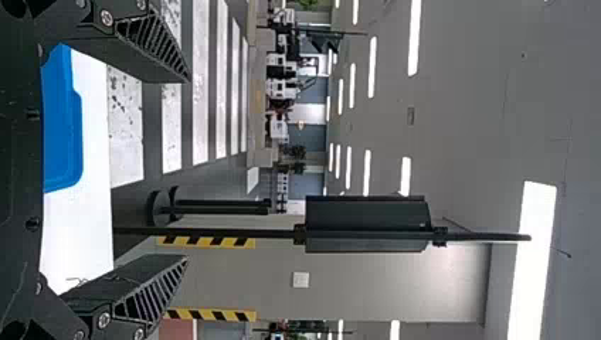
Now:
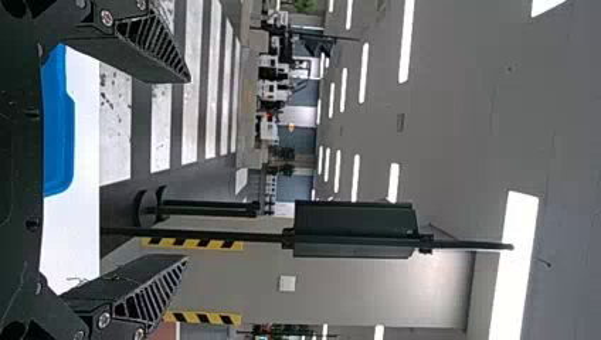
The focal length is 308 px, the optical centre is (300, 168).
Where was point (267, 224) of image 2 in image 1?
[278, 221]
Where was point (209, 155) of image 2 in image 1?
[219, 154]
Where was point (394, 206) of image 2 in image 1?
[406, 199]
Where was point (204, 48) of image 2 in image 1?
[212, 49]
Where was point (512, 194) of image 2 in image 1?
[528, 184]
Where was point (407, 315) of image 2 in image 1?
[423, 309]
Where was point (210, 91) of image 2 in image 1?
[219, 91]
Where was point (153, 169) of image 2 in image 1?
[165, 169]
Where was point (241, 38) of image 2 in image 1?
[248, 38]
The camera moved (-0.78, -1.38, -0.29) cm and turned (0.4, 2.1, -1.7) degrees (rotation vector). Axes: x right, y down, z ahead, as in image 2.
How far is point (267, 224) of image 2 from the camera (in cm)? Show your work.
In image 1: (278, 221)
Lens distortion: small
With the camera's turn undone = (278, 221) rotated by (-0.4, -2.1, 1.7) degrees = (265, 223)
Shift in x = 265 − 267 = -2 px, too small to triangulate
Depth by eye ≈ 287.4 cm
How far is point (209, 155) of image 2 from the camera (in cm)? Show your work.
In image 1: (219, 154)
Lens distortion: small
With the camera's turn undone = (219, 154) rotated by (-0.4, -2.1, 1.7) degrees = (207, 153)
Shift in x = 207 − 209 = -2 px, too small to triangulate
Depth by eye ≈ 441.5 cm
